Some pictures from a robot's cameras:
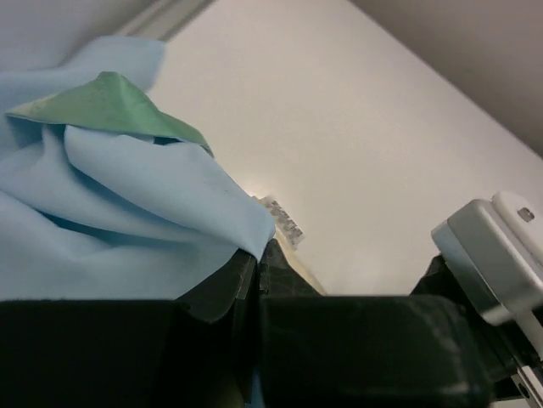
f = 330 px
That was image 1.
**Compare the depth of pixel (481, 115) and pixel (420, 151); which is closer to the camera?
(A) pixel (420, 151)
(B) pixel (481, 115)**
(A) pixel (420, 151)

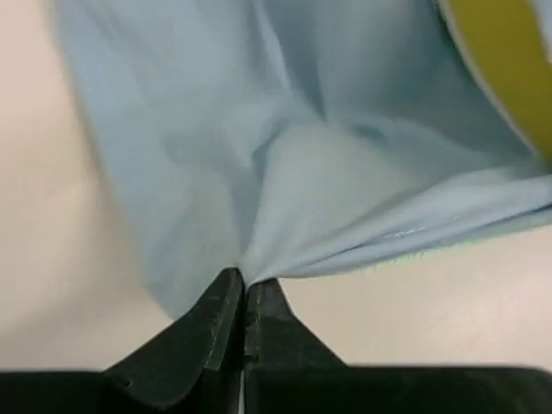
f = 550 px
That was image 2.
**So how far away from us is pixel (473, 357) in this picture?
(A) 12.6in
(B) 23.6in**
(A) 12.6in

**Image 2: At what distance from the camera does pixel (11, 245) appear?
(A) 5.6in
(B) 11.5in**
(B) 11.5in

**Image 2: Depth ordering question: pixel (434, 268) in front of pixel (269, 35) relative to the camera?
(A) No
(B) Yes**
(A) No

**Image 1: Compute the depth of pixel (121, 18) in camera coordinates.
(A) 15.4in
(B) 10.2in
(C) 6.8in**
(A) 15.4in

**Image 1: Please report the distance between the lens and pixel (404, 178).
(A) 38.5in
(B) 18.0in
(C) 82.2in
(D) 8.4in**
(B) 18.0in

